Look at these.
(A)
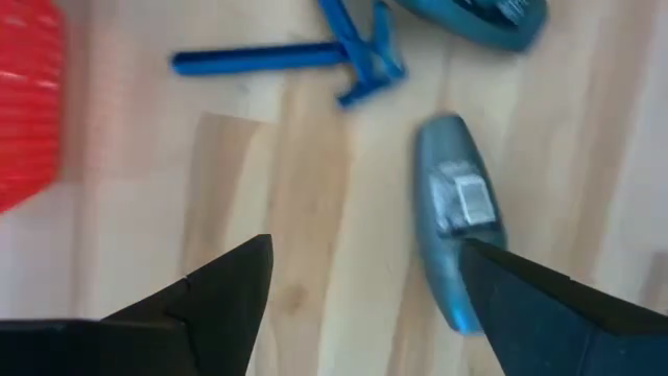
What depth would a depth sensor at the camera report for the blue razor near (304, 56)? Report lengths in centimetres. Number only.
17.6
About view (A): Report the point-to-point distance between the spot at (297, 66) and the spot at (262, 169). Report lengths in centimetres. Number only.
5.9
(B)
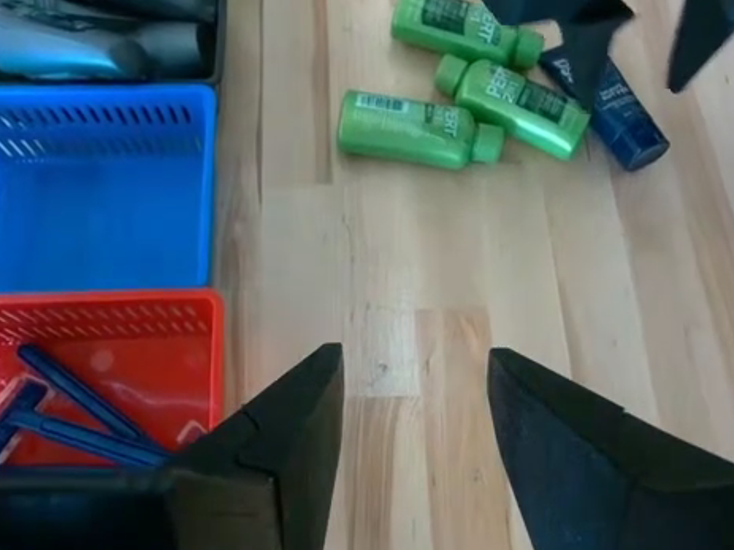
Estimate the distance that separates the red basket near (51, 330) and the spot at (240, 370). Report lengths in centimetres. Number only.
9.8
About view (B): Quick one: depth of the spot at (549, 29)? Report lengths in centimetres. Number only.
35.9
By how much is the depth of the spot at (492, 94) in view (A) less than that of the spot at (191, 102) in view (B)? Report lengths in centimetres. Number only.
7.7
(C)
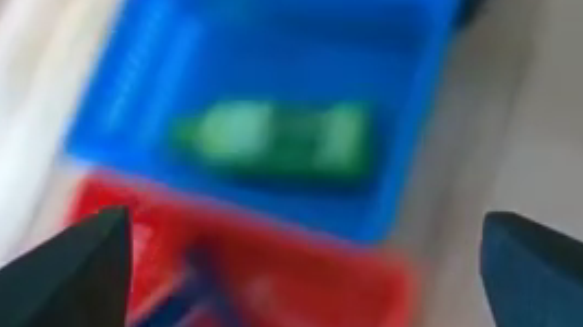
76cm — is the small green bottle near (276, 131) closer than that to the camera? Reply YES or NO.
YES
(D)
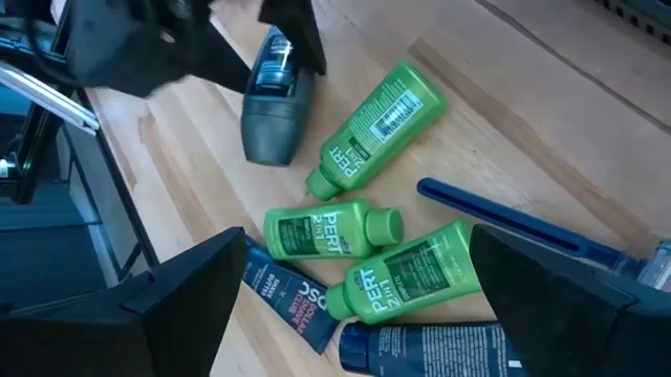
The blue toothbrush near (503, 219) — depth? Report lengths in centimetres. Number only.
17.7
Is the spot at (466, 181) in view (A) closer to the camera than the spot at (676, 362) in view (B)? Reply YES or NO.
YES
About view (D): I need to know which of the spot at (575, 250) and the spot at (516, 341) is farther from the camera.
spot at (575, 250)
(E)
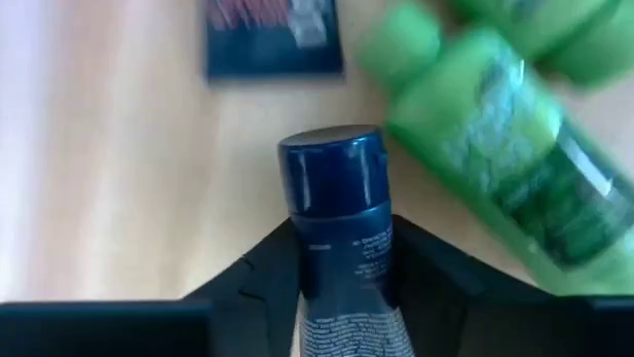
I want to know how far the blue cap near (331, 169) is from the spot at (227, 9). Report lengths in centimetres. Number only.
6.2
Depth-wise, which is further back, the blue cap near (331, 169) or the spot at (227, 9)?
spot at (227, 9)
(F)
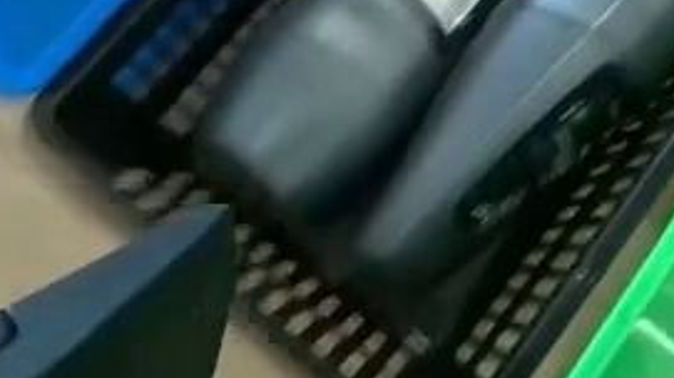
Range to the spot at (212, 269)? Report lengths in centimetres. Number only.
10.3
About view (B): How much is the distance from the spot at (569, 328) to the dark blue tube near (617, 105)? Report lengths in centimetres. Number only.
14.2
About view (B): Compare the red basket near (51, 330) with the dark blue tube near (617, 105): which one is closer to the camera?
red basket
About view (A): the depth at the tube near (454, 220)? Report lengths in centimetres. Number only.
17.6
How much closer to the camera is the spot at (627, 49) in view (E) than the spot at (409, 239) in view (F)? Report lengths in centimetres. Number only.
9.4
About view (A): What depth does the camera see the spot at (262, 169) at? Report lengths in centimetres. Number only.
18.7
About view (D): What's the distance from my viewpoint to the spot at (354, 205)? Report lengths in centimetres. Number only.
20.8
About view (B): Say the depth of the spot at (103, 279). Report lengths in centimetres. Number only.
29.0
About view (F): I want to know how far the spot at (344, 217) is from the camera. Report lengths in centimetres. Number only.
19.2
